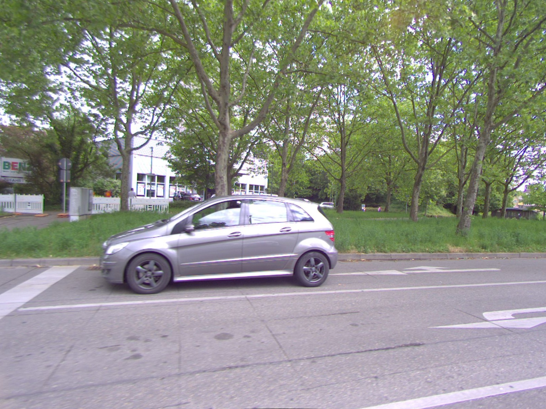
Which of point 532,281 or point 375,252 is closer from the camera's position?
point 532,281

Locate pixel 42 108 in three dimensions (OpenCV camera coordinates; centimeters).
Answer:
(-1116, -446, 1668)

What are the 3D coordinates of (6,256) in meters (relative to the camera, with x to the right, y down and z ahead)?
(-5.43, 1.03, 7.04)

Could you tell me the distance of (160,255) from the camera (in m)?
5.46

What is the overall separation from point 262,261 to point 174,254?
4.73 ft

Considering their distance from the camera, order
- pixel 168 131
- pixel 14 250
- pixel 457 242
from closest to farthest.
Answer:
pixel 14 250 → pixel 457 242 → pixel 168 131

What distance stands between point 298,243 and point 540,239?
11533 mm

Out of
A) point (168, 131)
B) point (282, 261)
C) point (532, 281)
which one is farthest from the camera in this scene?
point (168, 131)

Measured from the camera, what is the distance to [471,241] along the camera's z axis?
11.0 meters

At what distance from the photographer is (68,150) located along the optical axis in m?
24.1

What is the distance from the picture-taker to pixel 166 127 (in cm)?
2685

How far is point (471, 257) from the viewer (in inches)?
384

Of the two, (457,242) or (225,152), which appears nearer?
(225,152)

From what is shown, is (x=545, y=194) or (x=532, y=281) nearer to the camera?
(x=532, y=281)

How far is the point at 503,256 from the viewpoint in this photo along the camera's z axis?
33.9ft

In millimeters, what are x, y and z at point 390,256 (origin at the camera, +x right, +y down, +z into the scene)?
(3334, 1409, 9443)

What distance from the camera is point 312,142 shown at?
33.8m

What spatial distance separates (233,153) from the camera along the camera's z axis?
2723 cm

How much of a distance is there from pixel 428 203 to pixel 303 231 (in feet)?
212

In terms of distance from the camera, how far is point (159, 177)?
45636 mm

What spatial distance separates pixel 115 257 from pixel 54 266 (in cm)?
263

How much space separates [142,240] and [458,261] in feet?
26.2

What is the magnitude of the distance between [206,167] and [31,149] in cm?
1360
